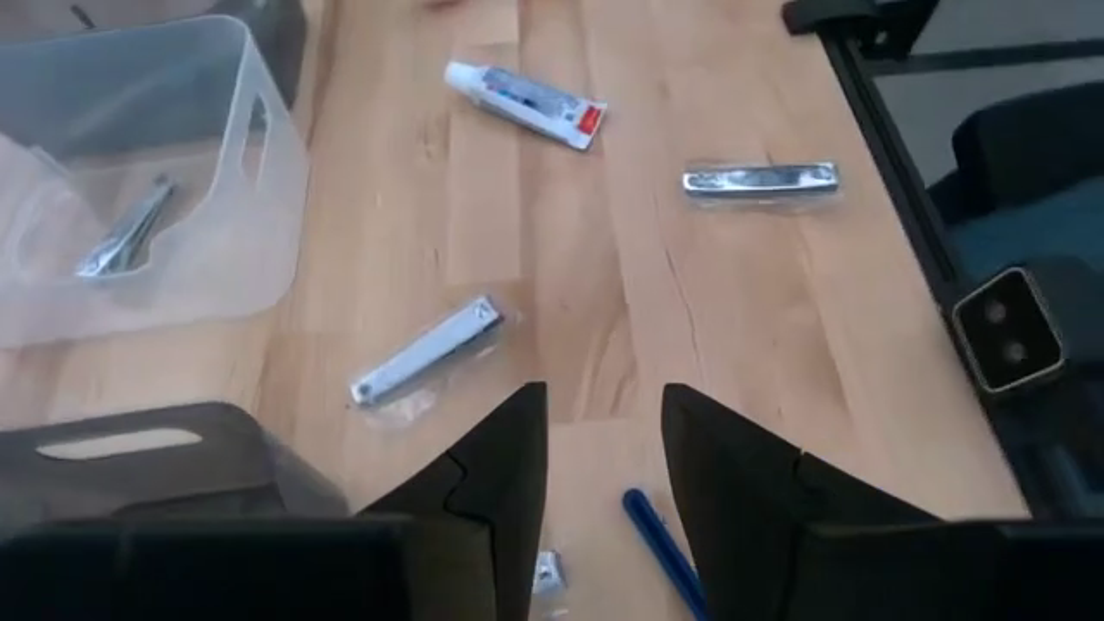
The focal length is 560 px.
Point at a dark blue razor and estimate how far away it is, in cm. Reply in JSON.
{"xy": [664, 551], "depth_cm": 22.7}
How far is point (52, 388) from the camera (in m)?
0.29
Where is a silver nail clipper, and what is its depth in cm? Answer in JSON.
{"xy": [426, 351], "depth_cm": 27.0}
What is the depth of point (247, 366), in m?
0.28
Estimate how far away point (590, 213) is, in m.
0.31
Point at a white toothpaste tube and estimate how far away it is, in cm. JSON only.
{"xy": [526, 100], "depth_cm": 33.8}
